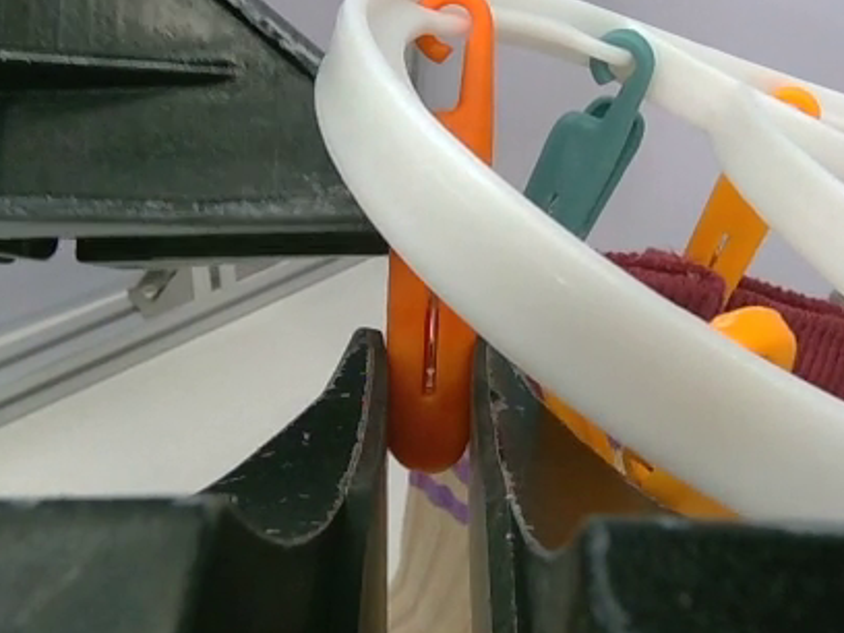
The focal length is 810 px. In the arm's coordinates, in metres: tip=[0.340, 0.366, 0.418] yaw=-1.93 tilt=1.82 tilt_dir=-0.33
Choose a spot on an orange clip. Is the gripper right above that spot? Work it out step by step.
Orange clip: at (431, 344)
Spot straight below the gripper: (436, 348)
Gap right in the picture ≈ -0.003 m
Gap up in the picture ≈ -0.016 m
Picture right, in the arm's axes = (cos(yaw), sin(yaw)) = (cos(-1.93), sin(-1.93)) = (-0.352, -0.936)
Picture up, in the arm's axes = (-sin(yaw), cos(yaw)) = (0.936, -0.352)
Move = gap right × picture right + gap up × picture up = -0.003 × (-0.352, -0.936) + (-0.016) × (0.936, -0.352) = (-0.014, 0.008) m
New position = tip + move = (0.340, 0.366) + (-0.014, 0.008) = (0.326, 0.374) m
Distance to move = √((-0.014)² + 0.008²) = 0.016 m
Lined up (within 0.02 m)? 0.016 < 0.02, so yes
